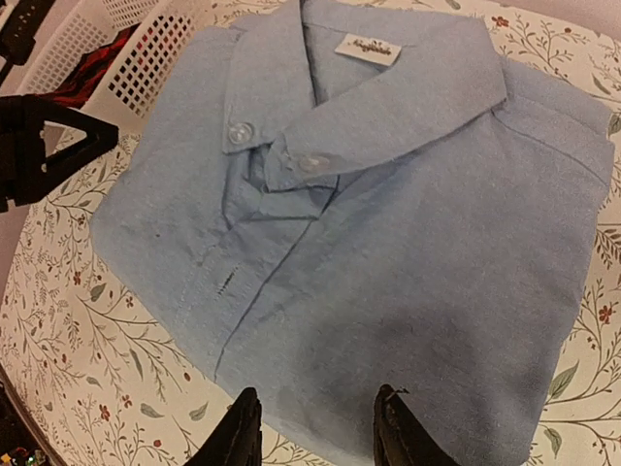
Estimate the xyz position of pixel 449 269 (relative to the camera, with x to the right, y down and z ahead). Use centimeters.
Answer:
(5.2, 1.4, 11.8)

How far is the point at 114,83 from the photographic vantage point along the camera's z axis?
26.2cm

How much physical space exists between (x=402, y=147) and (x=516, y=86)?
76 millimetres

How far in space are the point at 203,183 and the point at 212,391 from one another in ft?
0.598

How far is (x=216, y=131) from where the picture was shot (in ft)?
0.539

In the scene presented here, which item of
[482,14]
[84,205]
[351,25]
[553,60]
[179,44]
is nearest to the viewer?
[351,25]

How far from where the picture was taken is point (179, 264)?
0.148 metres

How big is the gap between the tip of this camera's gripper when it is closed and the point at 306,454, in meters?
0.166

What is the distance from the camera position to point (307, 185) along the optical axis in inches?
5.62

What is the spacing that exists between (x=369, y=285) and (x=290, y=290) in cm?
3.1

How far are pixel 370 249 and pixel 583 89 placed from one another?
281mm

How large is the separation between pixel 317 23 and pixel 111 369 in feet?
1.186

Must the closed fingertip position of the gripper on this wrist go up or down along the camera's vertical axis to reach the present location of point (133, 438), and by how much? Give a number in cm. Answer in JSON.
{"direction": "down", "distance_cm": 15.7}

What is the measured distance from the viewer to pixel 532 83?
0.131 meters

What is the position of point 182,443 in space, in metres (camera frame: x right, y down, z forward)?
(-0.116, 0.190, 0.240)

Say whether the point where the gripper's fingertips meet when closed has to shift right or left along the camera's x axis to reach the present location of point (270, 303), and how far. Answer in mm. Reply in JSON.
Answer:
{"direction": "left", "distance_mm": 18}

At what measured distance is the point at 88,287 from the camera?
1.052ft

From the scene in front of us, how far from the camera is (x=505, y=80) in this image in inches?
5.36

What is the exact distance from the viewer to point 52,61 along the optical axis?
394 millimetres

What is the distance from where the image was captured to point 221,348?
0.434 ft

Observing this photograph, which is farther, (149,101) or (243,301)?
(149,101)

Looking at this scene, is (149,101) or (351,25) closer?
(351,25)

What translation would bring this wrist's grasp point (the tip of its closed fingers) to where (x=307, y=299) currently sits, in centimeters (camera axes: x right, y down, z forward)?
(-0.3, -2.6, 3.4)

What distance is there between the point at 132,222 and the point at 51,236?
1.122ft

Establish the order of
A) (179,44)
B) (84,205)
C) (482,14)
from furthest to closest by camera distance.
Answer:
(84,205), (179,44), (482,14)

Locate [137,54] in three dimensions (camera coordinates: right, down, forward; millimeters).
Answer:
(-178, -179, 271)
